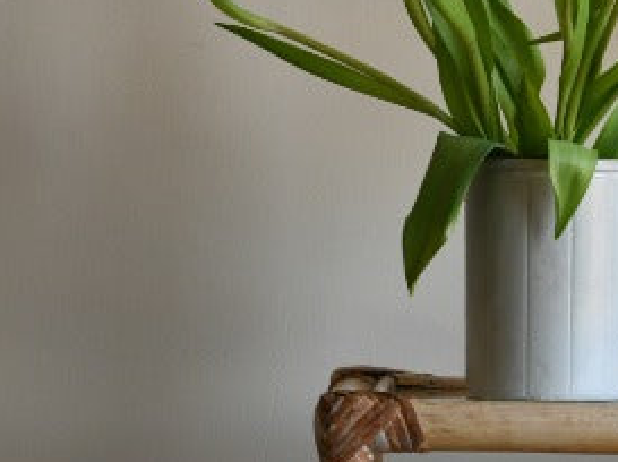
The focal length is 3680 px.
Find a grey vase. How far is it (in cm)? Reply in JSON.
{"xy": [548, 284], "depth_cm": 194.9}
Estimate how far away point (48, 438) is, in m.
2.194
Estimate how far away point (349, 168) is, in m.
2.189
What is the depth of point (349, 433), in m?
1.896
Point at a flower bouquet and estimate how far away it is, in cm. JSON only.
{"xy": [483, 26], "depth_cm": 197.0}
